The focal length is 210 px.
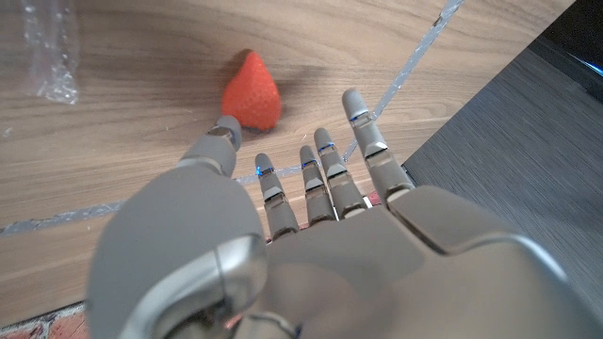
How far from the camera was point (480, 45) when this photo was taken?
252 mm

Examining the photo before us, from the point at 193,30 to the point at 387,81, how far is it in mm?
196

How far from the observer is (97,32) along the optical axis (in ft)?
0.350

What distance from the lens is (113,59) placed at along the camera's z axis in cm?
11.8

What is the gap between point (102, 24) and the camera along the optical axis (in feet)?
0.345

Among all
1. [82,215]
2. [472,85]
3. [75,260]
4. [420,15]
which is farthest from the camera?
[472,85]

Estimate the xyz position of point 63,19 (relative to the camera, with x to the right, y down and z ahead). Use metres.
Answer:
(-0.109, -0.067, 0.098)

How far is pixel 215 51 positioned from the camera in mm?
136

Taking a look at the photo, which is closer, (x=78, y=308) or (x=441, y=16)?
(x=441, y=16)

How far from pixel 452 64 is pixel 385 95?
93mm

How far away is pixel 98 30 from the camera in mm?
106

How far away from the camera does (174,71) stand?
13.6 cm

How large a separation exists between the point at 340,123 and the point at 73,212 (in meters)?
0.286

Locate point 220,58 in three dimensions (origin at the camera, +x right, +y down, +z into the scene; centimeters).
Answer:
(-5.2, -7.2, 14.1)

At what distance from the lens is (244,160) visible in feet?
0.784

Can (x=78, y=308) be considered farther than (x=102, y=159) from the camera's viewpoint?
Yes

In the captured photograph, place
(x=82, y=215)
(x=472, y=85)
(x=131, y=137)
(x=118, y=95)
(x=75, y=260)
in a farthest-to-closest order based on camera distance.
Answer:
(x=472, y=85) → (x=75, y=260) → (x=82, y=215) → (x=131, y=137) → (x=118, y=95)

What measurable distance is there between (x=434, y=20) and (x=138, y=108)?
0.840 feet

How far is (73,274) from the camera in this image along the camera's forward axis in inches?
11.15

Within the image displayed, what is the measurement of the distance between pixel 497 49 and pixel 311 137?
267 mm

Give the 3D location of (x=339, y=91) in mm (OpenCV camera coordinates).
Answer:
(44, -79, 215)

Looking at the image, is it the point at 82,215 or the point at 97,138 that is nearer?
the point at 97,138

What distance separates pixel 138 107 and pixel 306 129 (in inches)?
6.08
